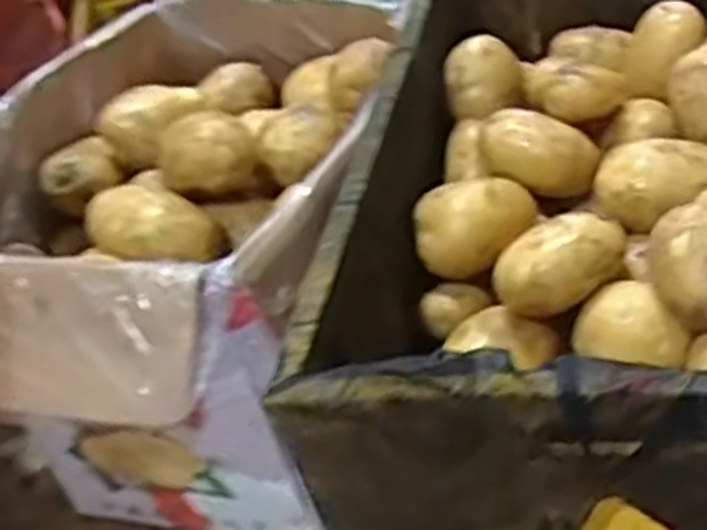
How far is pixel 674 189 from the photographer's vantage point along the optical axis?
0.71 metres

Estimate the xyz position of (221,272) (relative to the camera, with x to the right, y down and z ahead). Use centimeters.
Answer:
(-9.8, 0.7, 78.2)

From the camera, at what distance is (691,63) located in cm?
76.5

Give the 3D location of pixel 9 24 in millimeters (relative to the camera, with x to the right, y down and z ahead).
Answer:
(-539, -383, 1718)

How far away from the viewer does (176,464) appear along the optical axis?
37.56 inches

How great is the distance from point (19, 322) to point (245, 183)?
0.27m

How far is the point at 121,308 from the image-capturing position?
2.606 feet

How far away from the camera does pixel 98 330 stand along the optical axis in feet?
2.62

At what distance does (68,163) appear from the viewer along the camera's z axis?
3.467ft

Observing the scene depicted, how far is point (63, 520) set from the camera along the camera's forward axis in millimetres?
1093

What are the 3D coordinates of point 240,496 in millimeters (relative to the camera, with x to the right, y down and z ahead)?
(-105, 222, 966)

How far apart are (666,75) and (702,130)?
75 mm

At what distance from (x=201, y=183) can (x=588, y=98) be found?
38.4 centimetres

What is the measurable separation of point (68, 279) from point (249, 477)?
10.24 inches

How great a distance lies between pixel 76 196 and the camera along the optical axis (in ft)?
3.44

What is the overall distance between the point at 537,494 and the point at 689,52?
1.360 feet

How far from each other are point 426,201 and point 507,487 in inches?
10.21

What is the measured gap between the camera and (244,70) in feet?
3.76

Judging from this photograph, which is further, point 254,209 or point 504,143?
point 254,209
